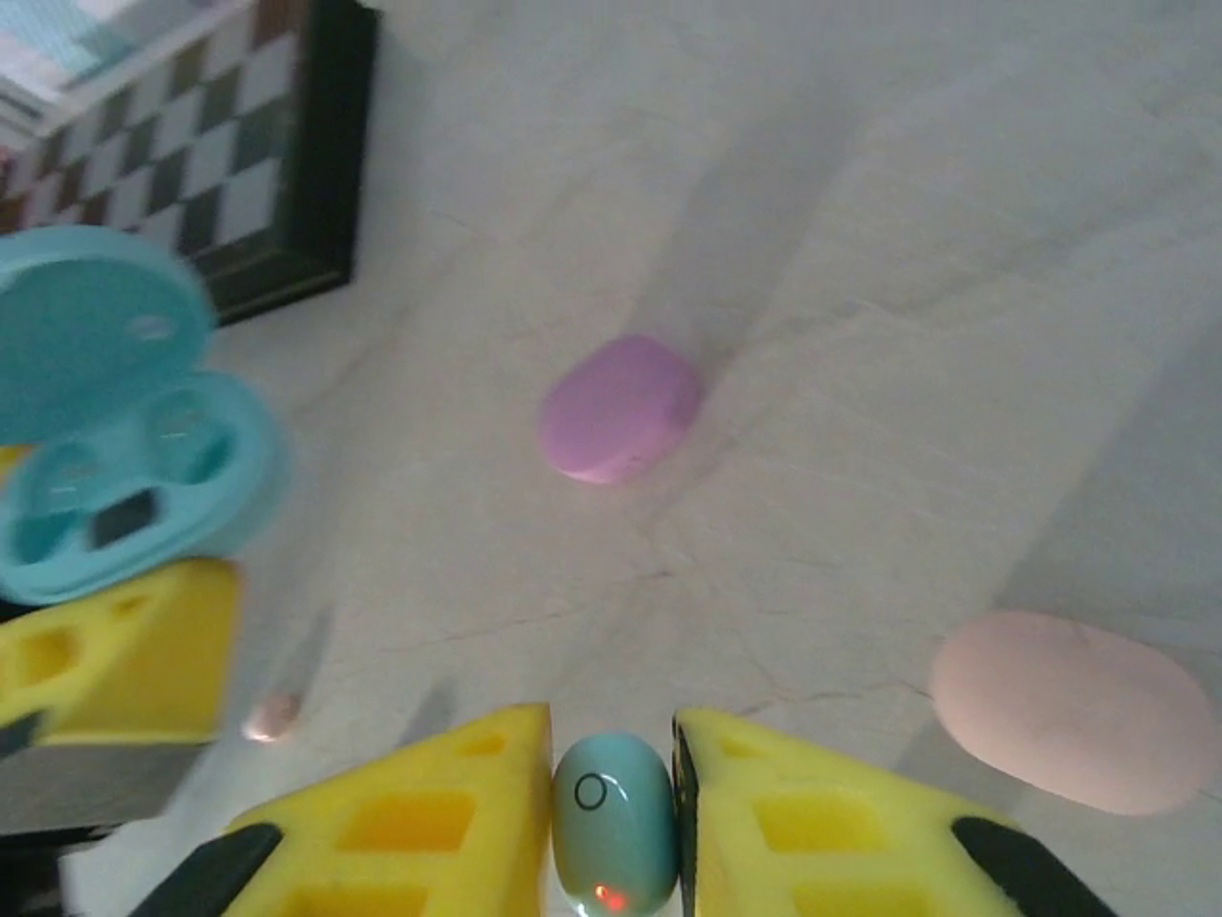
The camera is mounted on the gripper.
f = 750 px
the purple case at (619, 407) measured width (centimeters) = 6
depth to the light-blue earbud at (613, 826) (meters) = 0.08
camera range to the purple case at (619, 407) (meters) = 0.26
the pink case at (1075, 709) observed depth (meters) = 0.18
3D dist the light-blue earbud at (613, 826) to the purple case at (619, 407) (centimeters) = 19
